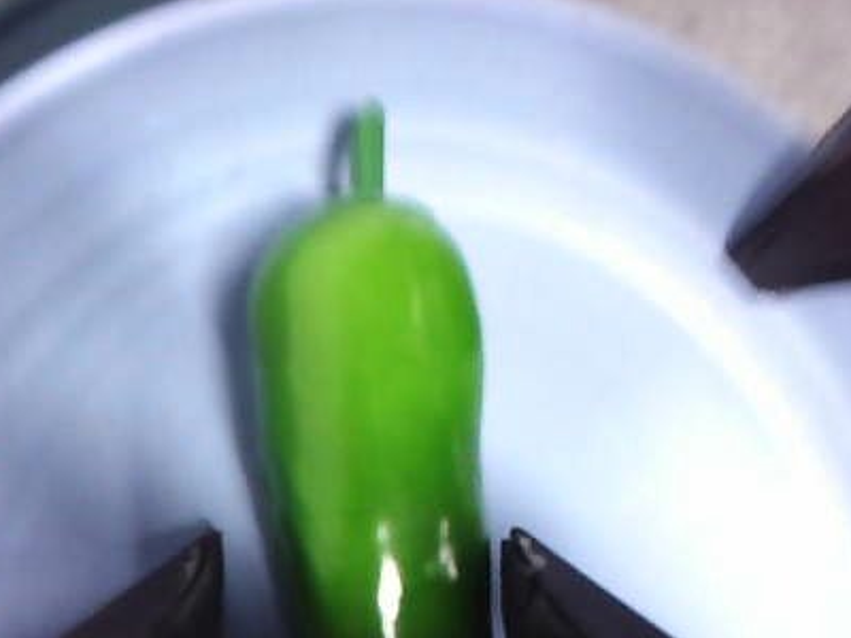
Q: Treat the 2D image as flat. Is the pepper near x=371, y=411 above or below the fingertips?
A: In the 2D image, the pepper near x=371, y=411 is above the fingertips.
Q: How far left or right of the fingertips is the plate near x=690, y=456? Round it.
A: Maybe 6cm to the right.
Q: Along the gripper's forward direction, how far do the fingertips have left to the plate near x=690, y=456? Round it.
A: Close to 5cm.
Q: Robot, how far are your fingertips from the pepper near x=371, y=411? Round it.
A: About 2cm straight-line.
